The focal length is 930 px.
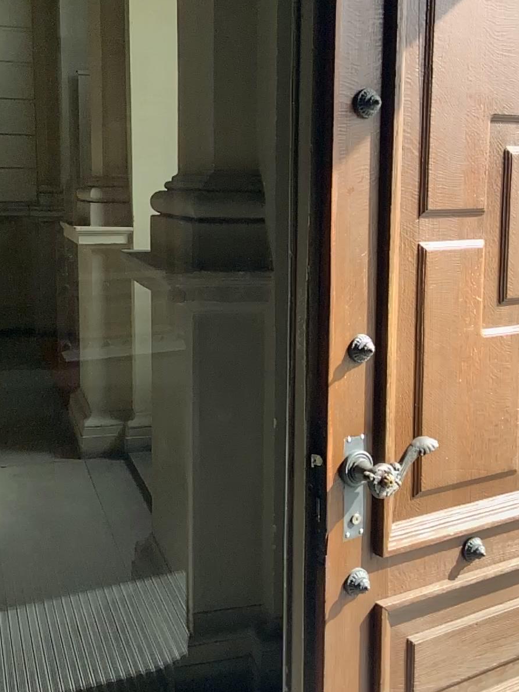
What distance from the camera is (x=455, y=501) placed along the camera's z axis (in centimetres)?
226

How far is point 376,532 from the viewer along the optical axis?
2090 millimetres

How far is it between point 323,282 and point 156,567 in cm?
187

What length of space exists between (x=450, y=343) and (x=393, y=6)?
30.2 inches

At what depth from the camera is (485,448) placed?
7.50 feet

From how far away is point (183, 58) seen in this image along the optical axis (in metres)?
3.16

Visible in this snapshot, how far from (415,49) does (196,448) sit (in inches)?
59.4

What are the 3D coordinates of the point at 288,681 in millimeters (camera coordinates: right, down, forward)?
(65, 744, 2134)

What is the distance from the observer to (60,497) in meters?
4.71

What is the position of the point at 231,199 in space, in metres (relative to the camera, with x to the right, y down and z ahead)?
(-0.08, -0.44, 2.80)

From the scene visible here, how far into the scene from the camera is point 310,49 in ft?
6.14

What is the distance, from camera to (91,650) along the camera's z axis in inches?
126

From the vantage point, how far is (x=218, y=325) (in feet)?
9.44

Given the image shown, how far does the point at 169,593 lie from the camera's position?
3.22 metres

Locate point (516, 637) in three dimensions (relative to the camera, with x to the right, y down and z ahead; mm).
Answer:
(663, 750, 2454)

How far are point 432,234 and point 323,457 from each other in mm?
555
